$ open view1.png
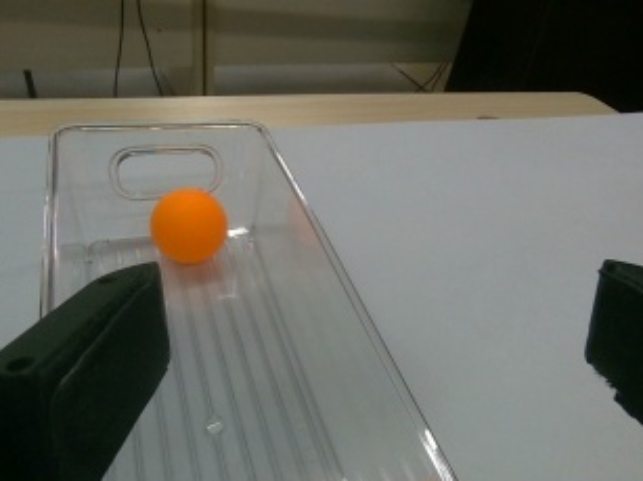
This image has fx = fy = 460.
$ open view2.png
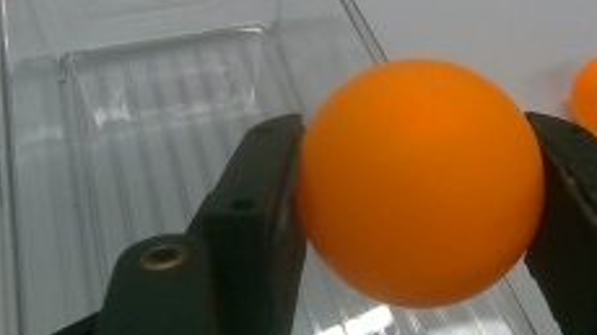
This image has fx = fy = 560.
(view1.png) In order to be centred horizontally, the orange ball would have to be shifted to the right.
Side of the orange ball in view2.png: right.
